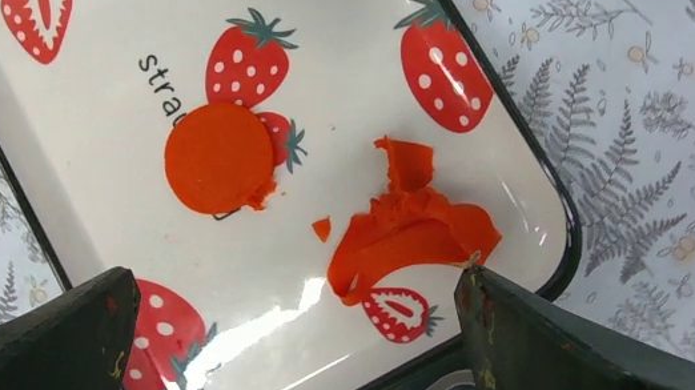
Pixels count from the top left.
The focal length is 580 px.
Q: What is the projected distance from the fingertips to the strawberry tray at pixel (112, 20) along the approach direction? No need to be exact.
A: About 22 cm
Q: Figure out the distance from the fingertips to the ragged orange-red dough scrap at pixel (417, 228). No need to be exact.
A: About 17 cm
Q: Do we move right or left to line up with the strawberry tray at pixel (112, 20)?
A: Left
